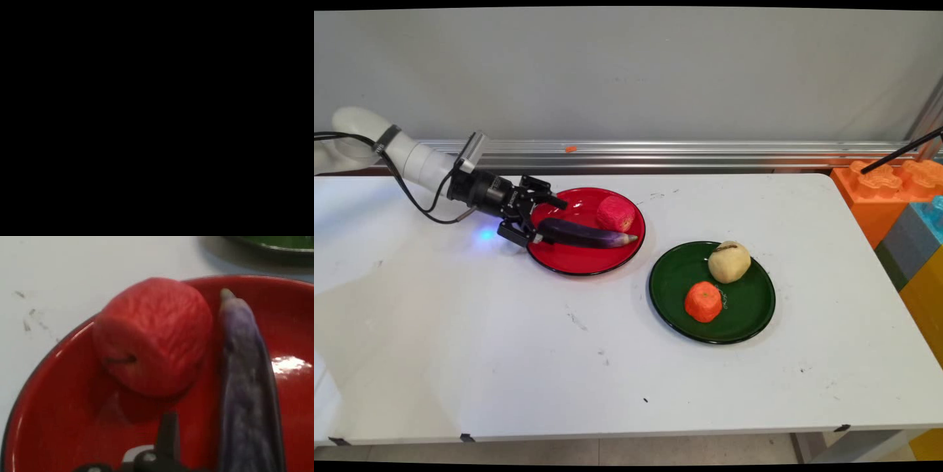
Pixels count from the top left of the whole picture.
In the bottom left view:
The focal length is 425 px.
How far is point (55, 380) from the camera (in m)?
0.265
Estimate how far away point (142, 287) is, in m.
0.271
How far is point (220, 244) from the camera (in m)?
0.434
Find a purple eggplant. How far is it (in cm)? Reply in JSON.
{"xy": [248, 396], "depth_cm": 22.9}
